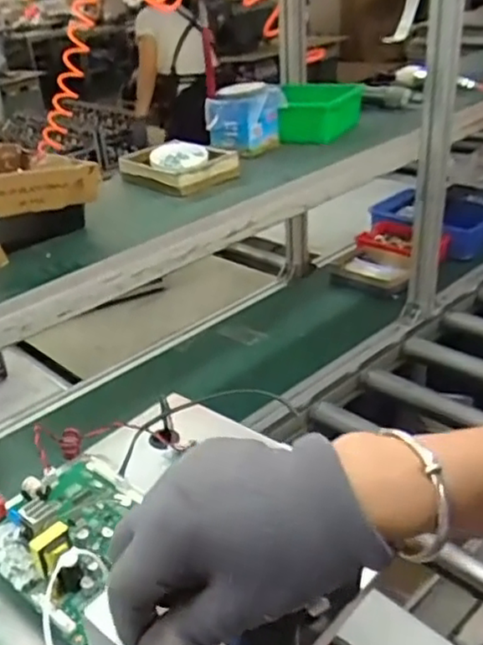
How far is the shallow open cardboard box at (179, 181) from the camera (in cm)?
109.5
